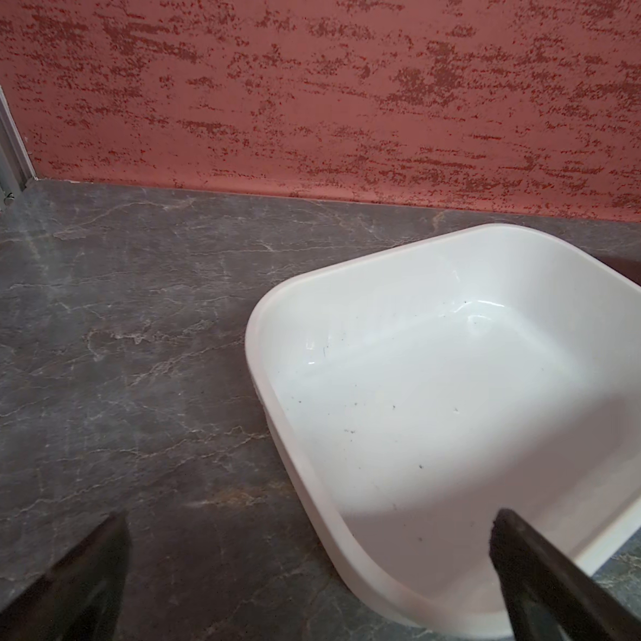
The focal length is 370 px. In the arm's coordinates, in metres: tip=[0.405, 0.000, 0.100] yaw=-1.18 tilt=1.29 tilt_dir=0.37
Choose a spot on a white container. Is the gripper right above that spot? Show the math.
White container: at (475, 376)
Going straight down, the gripper lands at: (288, 619)
Gap right in the image ≈ 0.123 m
Gap up in the image ≈ 0.125 m
Image right, in the arm's axes = (cos(yaw), sin(yaw)) = (cos(-1.18), sin(-1.18)) = (0.381, -0.925)
Image up, in the arm's axes = (-sin(yaw), cos(yaw)) = (0.925, 0.381)
Move = gap right × image right + gap up × image up = 0.123 × (0.381, -0.925) + 0.125 × (0.925, 0.381) = (0.162, -0.066) m
Target = tip + move = (0.405, 0.000) + (0.162, -0.066) = (0.567, -0.066) m
Distance to move = √(0.162² + (-0.066)²) = 0.175 m
Lined up (within 0.02 m)? 0.175 ≥ 0.02, so no
